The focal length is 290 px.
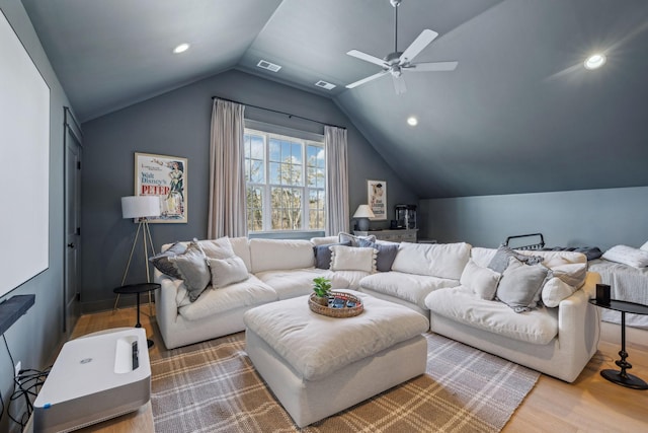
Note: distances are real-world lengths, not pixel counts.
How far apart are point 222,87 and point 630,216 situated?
624 centimetres

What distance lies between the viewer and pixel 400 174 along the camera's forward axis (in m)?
6.72

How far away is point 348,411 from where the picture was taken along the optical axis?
5.81ft

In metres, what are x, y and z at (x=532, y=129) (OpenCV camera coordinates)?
(2.94, -1.23, 4.16)

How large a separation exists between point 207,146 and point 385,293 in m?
3.23

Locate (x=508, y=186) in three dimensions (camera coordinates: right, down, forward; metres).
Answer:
(3.40, -0.56, 5.40)

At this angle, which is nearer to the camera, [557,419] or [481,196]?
[557,419]

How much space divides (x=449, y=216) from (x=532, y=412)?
5273 millimetres

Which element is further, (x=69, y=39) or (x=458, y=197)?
(x=458, y=197)

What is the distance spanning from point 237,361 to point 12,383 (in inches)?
50.0

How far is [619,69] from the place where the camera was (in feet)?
10.2

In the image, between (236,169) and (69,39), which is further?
(236,169)

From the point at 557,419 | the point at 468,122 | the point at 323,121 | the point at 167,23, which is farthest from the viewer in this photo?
the point at 323,121

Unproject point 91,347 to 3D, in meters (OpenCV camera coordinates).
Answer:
(-1.11, 0.62, 1.40)

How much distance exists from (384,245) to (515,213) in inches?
125

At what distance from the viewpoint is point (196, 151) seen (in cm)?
424

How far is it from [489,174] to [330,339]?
4.94 metres

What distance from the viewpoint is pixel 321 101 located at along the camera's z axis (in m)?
5.58

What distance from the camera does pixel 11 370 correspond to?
4.81ft

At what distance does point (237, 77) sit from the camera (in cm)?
461

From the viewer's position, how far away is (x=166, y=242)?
4012 mm

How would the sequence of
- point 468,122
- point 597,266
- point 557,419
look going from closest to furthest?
point 557,419, point 597,266, point 468,122

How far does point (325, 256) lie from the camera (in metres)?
4.00
